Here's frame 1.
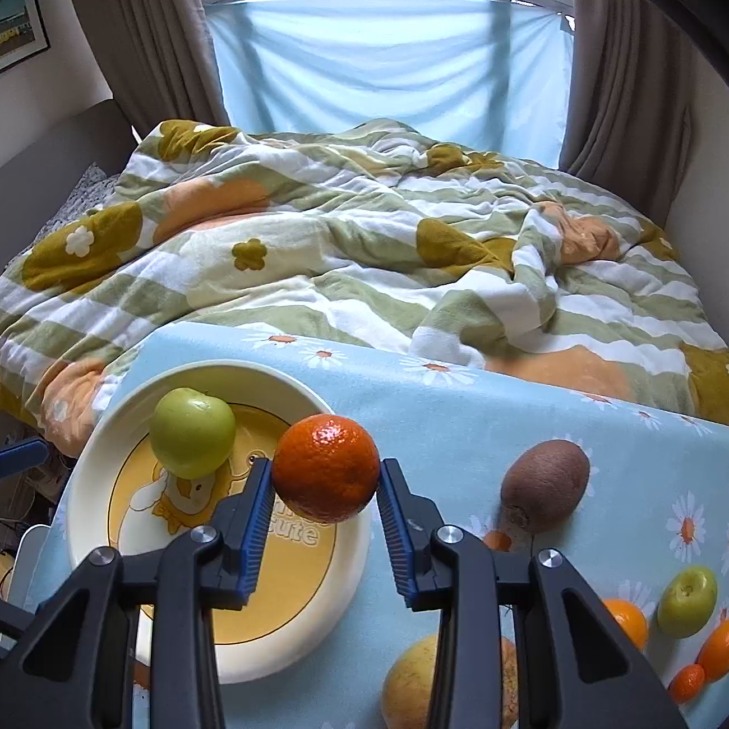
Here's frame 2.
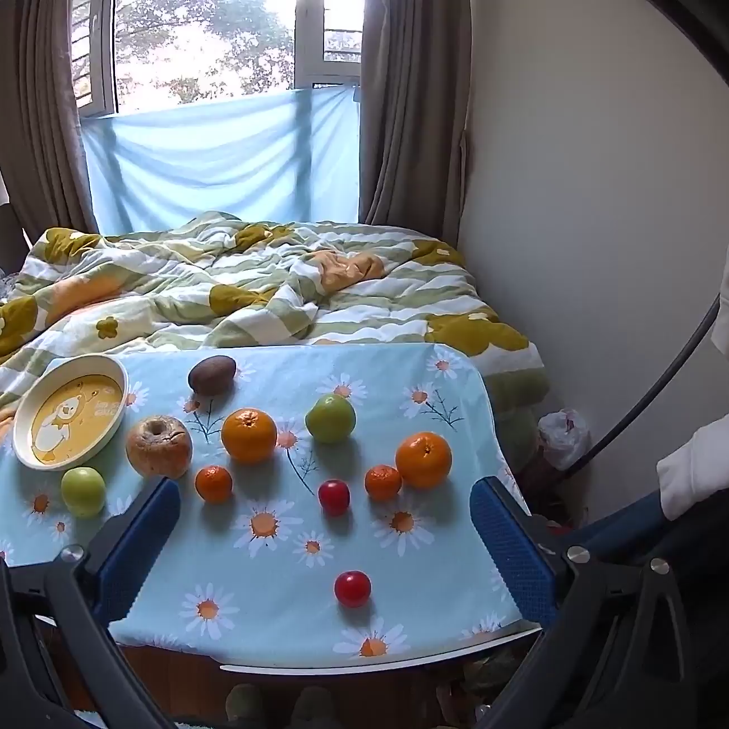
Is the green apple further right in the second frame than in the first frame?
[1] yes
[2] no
[1]
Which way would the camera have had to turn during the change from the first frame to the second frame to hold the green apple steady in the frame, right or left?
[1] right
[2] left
[1]
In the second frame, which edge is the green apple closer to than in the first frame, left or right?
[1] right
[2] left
[1]
